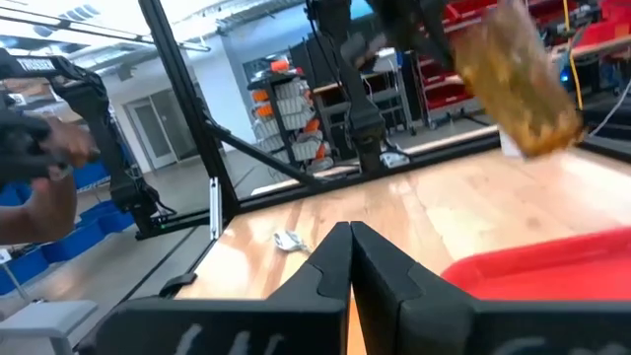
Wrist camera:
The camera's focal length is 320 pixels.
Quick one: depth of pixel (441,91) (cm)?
Approx. 363.9 centimeters
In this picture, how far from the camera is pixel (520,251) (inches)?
Approx. 13.2 inches
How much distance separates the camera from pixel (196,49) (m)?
Approx. 4.893 meters
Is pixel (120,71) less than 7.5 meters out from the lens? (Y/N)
Y
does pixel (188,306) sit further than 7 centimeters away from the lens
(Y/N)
N
